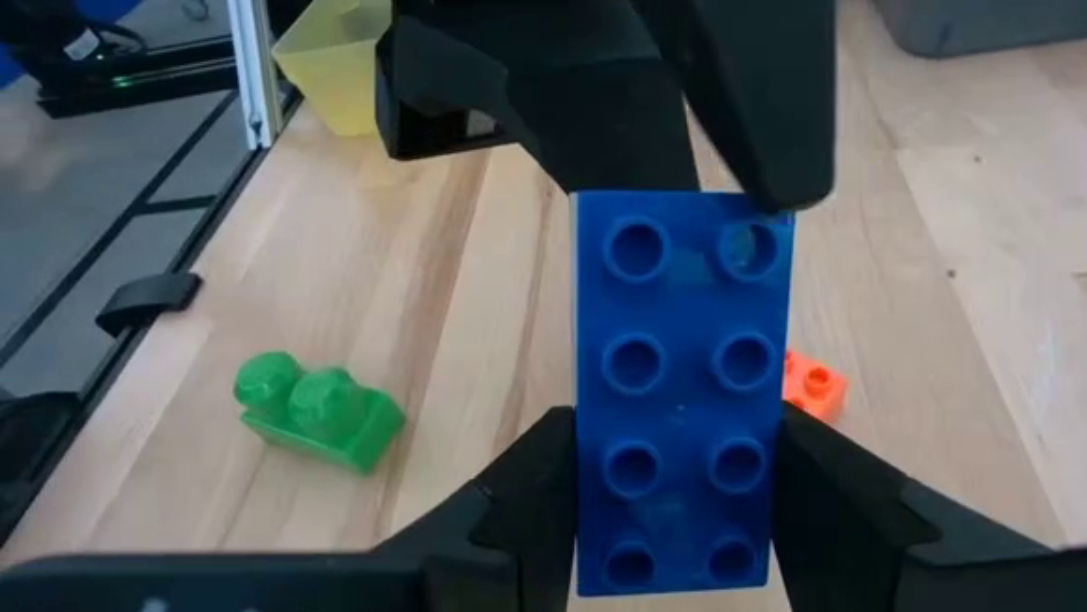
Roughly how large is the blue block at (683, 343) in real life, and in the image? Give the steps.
Actual size ≈ 5.9 cm
Endpoints: (683, 193), (683, 590)
Size in the image = 590 - 193 = 397 px
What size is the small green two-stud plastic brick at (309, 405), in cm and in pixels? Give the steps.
Actual size ≈ 6.5 cm
Endpoints: (237, 381), (394, 435)
Size in the image = √((394 - 237)² + (435 - 381)²) = 166 px
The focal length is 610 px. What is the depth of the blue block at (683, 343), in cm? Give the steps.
Distance from the camera = focal length · actual size / size in the image = 610 · 5.9 / 397 = 9.1 cm
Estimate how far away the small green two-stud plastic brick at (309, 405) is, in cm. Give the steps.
Distance from the camera = focal length · actual size / size in the image = 610 · 6.5 / 166 = 23.9 cm
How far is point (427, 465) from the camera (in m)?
0.25
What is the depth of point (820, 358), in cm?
24.4
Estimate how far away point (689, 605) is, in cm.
19.4
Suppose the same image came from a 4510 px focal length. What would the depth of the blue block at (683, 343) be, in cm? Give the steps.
Distance from the camera = focal length · actual size / size in the image = 4510 · 5.9 / 397 = 67.0 cm
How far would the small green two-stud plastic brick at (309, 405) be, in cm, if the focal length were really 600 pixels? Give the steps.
Distance from the camera = focal length · actual size / size in the image = 600 · 6.5 / 166 = 23.5 cm
